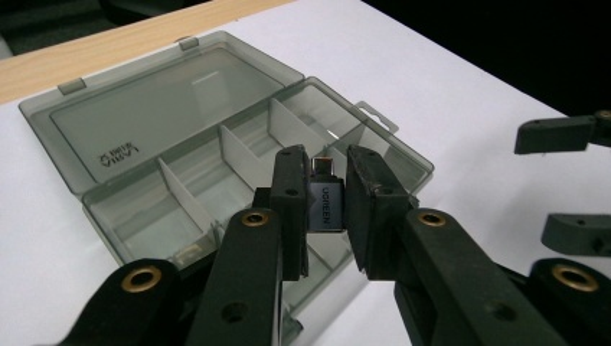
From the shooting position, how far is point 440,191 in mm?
271

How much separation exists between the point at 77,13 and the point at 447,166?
1.752m

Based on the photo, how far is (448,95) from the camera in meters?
0.354

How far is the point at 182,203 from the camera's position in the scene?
0.223m

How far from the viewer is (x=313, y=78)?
0.273 m

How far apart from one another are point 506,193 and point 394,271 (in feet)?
0.832

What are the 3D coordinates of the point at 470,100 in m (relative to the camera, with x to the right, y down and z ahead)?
(0.189, -0.084, 0.356)

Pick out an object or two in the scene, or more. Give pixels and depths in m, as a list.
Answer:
- small grey adapter (324, 203): 0.102 m
- box (144, 216): 0.220 m
- tabletop (433, 80): 0.369 m

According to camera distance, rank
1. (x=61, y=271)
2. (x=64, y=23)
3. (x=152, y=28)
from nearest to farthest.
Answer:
(x=61, y=271)
(x=152, y=28)
(x=64, y=23)

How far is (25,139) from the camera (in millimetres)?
247

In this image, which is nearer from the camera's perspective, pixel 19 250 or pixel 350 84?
pixel 19 250

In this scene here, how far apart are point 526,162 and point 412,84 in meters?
0.142

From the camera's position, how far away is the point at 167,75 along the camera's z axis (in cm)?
30.3

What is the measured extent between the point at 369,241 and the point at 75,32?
5.591 feet

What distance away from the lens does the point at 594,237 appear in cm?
14.5

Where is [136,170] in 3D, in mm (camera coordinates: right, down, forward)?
(-107, -2, 196)

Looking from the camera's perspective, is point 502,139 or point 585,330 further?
point 502,139

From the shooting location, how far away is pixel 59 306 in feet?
0.597
